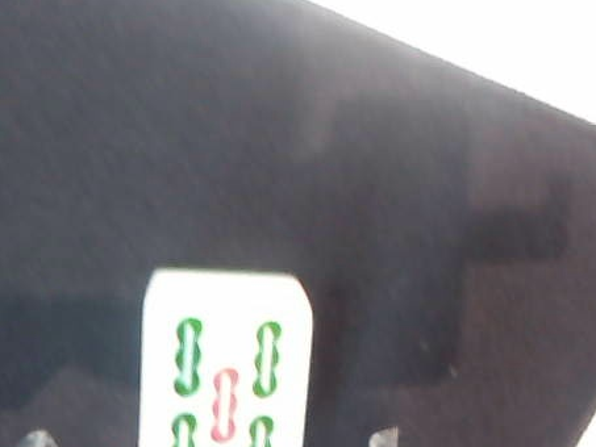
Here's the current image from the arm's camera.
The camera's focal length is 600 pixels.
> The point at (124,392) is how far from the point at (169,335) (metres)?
0.033
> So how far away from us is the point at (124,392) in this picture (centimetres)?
14.1
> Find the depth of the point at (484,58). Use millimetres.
139
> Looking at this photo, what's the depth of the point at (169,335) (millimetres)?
118
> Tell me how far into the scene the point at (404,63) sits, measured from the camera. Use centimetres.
13.4
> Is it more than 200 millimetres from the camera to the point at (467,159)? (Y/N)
N
